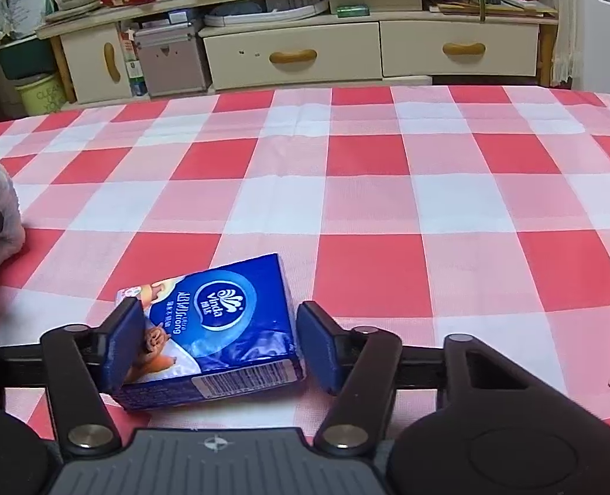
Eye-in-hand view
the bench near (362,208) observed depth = 238 mm
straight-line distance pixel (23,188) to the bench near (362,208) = 258 mm
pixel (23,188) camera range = 291 mm
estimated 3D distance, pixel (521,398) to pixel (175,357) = 94 mm
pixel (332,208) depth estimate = 241 mm
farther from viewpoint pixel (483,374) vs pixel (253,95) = pixel (253,95)
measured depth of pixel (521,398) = 66 mm
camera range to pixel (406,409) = 133 mm
